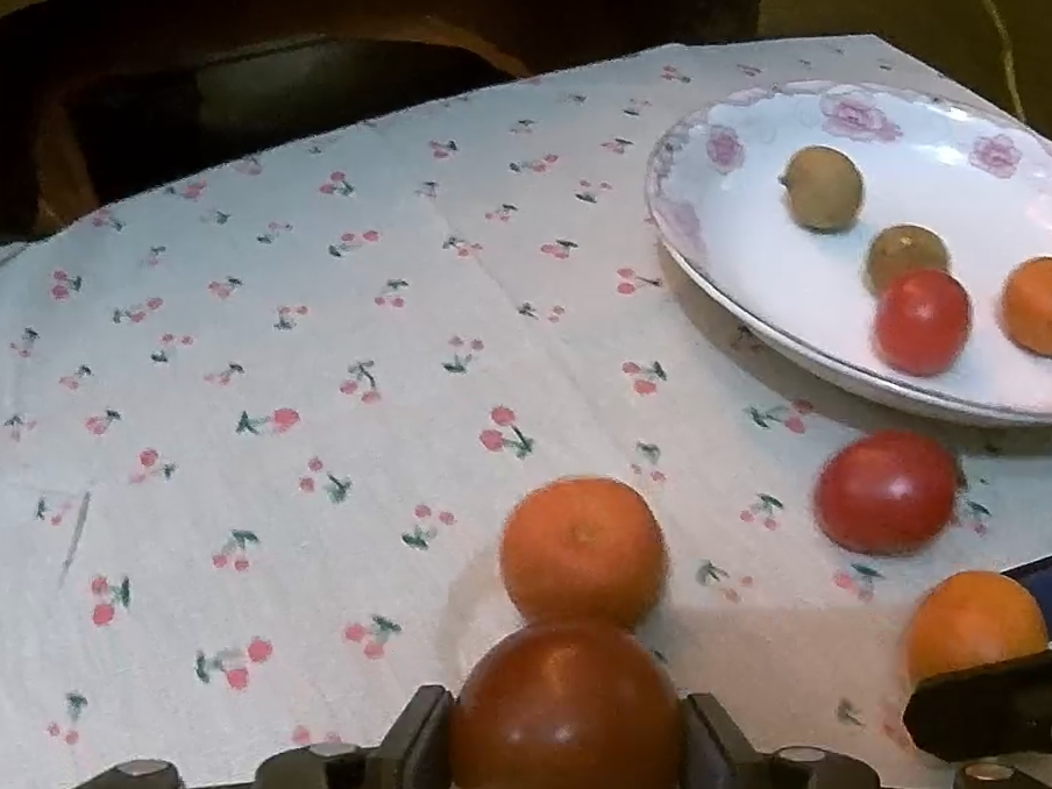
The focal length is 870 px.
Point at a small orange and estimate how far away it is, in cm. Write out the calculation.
Location: (584, 552)
Edges: (499, 544), (667, 557)
Size in pixels = sqrt((667 - 499)^2 + (557 - 544)^2) = 169 px
True size ≈ 3.6 cm
Distance = focal length * true size / size in pixels = 870 * 3.6 / 169 = 18.5 cm
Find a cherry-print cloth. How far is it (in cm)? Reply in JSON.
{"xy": [212, 354], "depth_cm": 25.1}
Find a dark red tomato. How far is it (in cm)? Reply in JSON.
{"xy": [567, 732], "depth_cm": 13.1}
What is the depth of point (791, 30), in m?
0.408
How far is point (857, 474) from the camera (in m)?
0.192
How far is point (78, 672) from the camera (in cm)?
18.1
